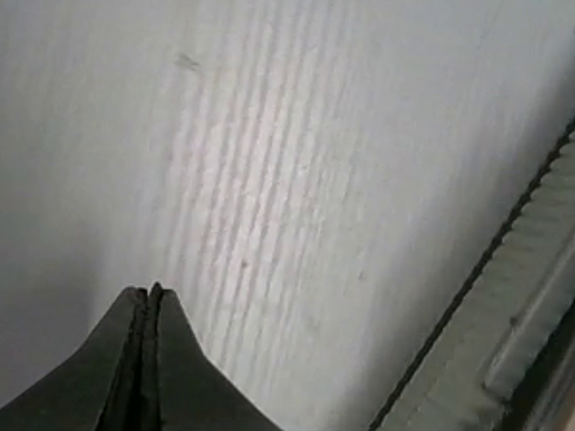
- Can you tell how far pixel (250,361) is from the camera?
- 21.2 cm.
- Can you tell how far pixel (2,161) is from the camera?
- 19.1 cm.
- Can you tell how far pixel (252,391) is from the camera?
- 21.3 cm.
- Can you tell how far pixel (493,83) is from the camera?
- 22.6 cm.
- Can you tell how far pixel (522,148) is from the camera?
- 22.9 cm.
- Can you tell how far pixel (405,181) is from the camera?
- 22.1 cm.
